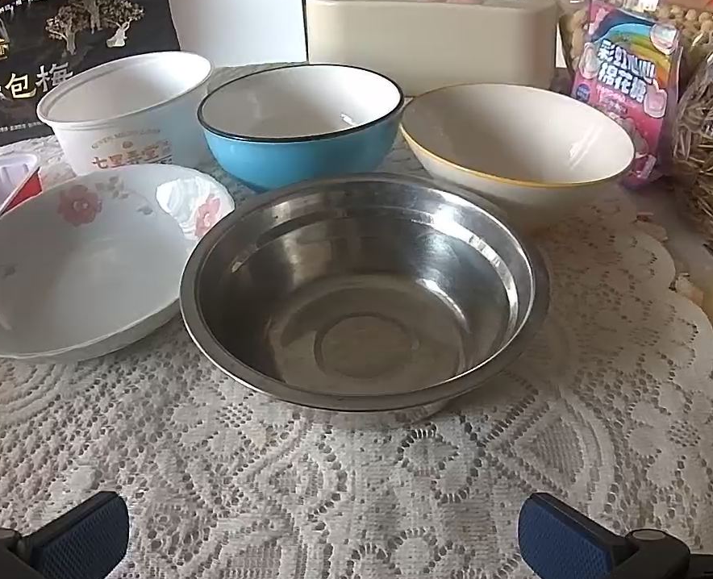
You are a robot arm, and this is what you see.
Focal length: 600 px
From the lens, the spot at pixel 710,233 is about 38 cm away.
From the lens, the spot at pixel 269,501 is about 25 cm away.
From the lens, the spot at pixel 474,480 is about 25 cm away.
